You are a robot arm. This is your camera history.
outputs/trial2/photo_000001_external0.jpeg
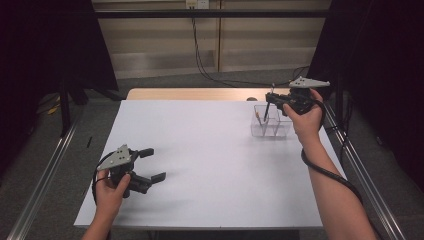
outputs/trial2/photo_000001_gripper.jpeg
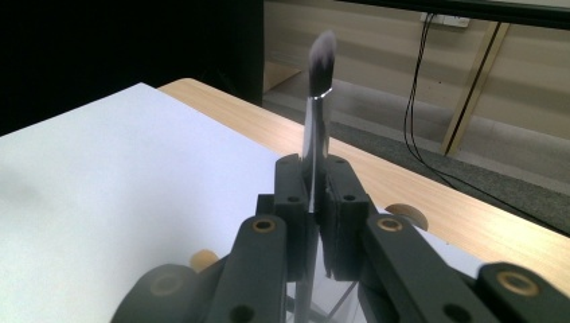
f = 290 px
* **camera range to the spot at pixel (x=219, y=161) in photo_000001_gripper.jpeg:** 15.4in
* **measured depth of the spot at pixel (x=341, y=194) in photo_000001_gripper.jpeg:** 3.1in
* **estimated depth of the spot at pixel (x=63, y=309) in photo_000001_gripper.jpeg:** 9.6in
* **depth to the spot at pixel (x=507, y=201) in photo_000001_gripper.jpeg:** 49.0in
